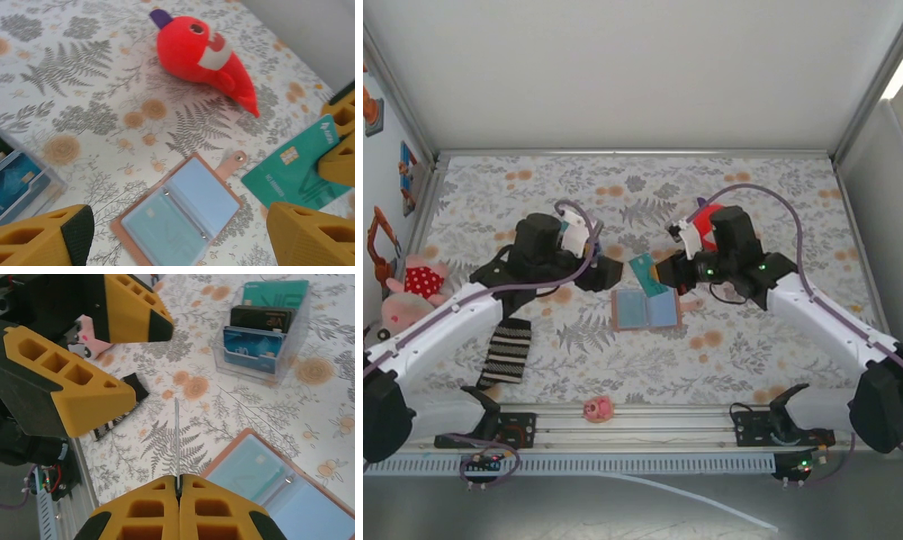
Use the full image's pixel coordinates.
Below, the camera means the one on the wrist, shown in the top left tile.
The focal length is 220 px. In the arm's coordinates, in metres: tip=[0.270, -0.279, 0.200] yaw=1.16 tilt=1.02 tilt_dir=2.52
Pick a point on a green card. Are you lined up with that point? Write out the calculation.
Green card: pixel (288, 171)
Spot straight below the gripper: (127, 244)
Gap right in the picture ≈ 0.064 m
Gap up in the picture ≈ 0.026 m
Picture right, in the arm's axes = (cos(yaw), sin(yaw)) = (cos(1.16), sin(1.16)) = (0.399, 0.917)
Picture up, in the arm's axes = (-sin(yaw), cos(yaw)) = (-0.917, 0.399)
Move = gap right × picture right + gap up × picture up = 0.064 × (0.399, 0.917) + 0.026 × (-0.917, 0.399) = (0.002, 0.069) m
Goal = tip + move = (0.270, -0.279) + (0.002, 0.069) = (0.272, -0.210) m
Length of the move = √(0.002² + 0.069²) = 0.069 m
Lined up (within 0.02 m)? 0.069 ≥ 0.02, so no
